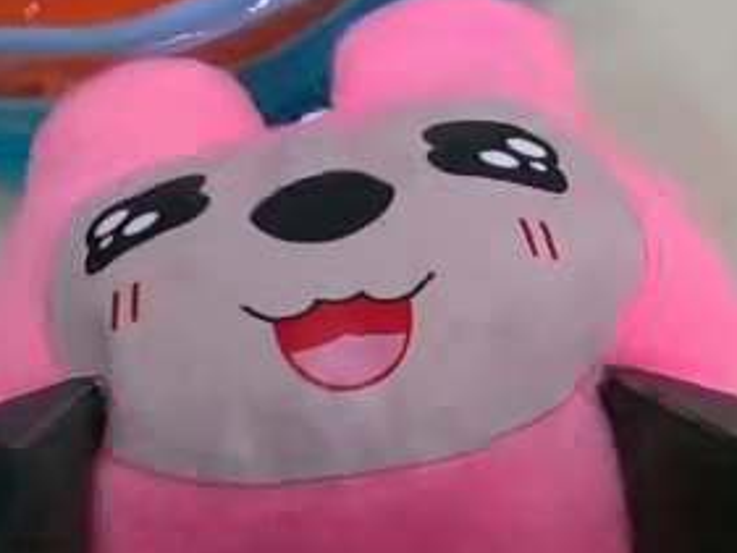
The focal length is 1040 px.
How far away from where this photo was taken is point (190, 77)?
0.453 ft

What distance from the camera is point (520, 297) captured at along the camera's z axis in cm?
9.4

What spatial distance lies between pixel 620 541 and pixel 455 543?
14 millimetres

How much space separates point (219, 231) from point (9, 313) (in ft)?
0.092

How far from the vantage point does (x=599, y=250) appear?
10.0 cm

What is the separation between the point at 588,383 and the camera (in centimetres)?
9.3

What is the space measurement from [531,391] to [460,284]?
0.011 metres

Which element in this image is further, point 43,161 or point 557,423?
point 43,161

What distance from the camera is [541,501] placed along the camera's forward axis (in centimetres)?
8.8

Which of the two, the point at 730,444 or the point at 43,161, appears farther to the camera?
the point at 43,161

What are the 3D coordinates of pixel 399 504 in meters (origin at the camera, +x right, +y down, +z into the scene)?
(0.003, 0.019, 0.087)

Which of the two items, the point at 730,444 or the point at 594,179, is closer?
the point at 730,444

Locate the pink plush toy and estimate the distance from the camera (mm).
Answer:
[350, 391], 88 mm

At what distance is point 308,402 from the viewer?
0.088m

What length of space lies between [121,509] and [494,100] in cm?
6.2

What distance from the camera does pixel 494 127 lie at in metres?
0.111

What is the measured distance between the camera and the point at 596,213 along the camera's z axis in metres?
0.104

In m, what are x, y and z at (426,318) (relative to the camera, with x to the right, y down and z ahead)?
(0.005, 0.004, 0.091)
